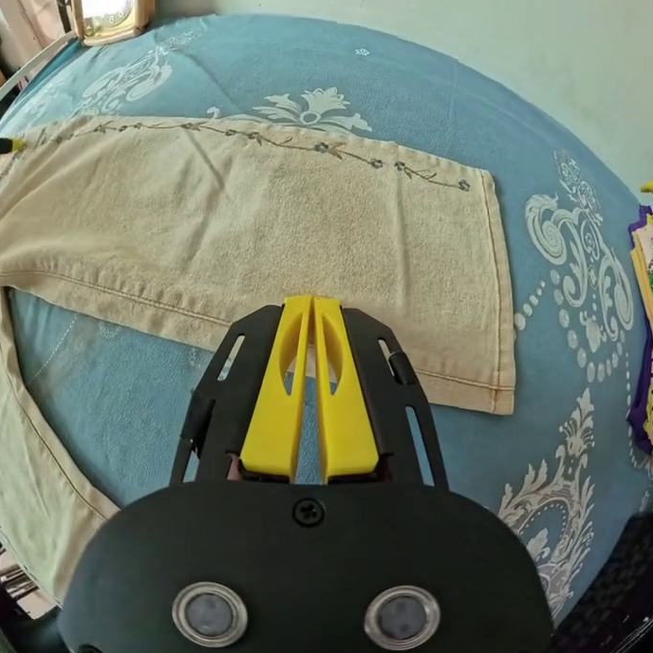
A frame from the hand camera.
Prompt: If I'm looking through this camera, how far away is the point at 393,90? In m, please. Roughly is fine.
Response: roughly 0.25 m

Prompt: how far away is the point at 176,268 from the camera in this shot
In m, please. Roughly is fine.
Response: roughly 0.18 m

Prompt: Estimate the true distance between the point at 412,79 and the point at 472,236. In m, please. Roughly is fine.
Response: roughly 0.26 m

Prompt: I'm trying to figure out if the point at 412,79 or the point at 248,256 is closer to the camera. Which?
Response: the point at 248,256

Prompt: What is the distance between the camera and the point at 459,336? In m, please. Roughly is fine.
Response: roughly 0.19 m

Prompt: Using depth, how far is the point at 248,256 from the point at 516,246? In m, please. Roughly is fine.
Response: roughly 0.25 m

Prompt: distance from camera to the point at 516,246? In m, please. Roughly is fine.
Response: roughly 0.22 m

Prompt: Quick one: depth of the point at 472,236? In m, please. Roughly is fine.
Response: roughly 0.21 m

